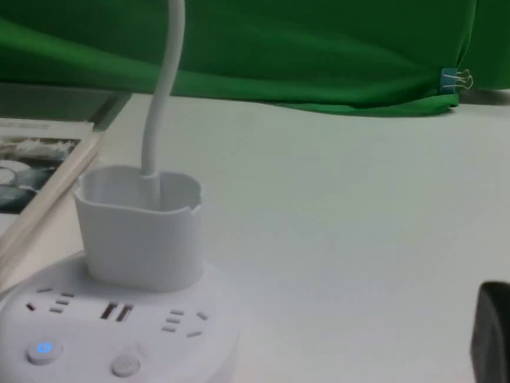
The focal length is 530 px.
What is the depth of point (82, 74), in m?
0.619
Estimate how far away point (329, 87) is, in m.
0.671
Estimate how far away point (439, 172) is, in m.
0.543
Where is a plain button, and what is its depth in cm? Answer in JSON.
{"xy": [126, 364], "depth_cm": 26.5}
